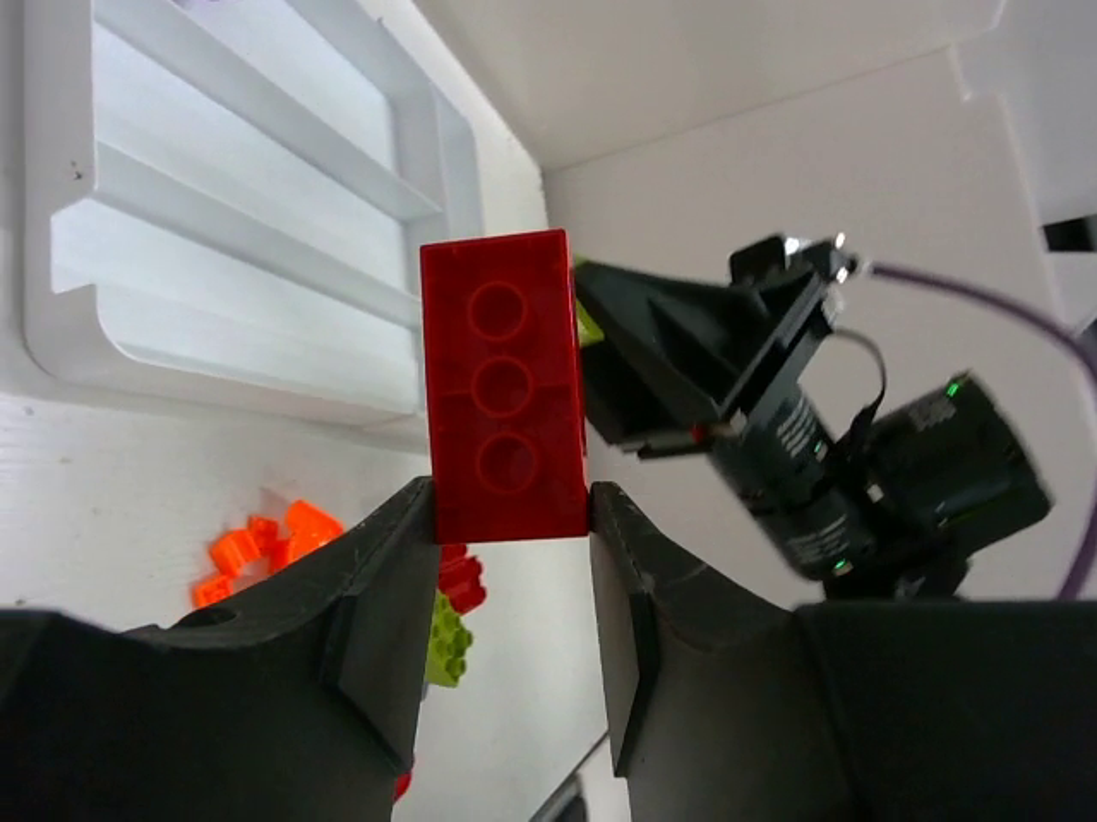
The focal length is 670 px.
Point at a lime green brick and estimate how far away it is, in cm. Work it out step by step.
Position in the image: (451, 637)
Opposite edges: (444, 686), (454, 611)
Apparent size = sqrt((454 - 444)^2 + (686 - 611)^2) = 76 px
Physical size: about 3.8 cm
Distance from the camera = focal length * physical size / apparent size = 670 * 3.8 / 76 = 33.5 cm
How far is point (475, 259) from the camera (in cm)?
14.3
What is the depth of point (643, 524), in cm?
11.2
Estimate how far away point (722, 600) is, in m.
0.080
